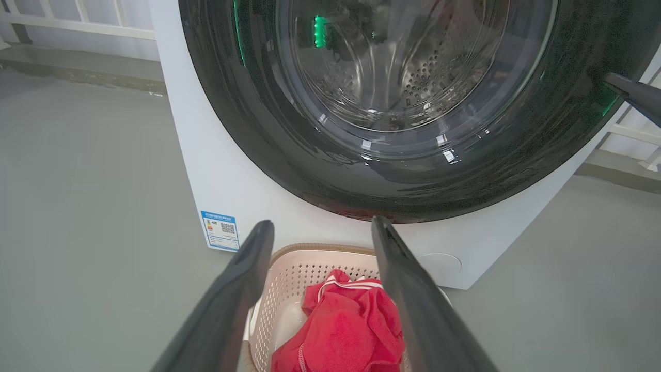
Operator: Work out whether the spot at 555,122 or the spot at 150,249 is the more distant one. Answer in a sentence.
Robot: That's the spot at 150,249.
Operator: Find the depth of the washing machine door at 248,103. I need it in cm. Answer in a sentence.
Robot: The depth is 29.7 cm.
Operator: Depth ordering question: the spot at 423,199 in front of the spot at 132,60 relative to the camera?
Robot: Yes
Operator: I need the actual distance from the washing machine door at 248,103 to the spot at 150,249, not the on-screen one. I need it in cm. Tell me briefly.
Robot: Roughly 42.2 cm.
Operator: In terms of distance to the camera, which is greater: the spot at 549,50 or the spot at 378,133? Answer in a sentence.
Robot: The spot at 378,133 is the farther one.
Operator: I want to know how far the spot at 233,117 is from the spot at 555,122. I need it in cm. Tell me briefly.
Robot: approx 36.5 cm
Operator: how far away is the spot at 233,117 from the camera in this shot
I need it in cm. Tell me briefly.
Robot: Looks like 30.2 cm.
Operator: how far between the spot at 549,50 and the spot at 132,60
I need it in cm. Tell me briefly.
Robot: Just about 133.5 cm.
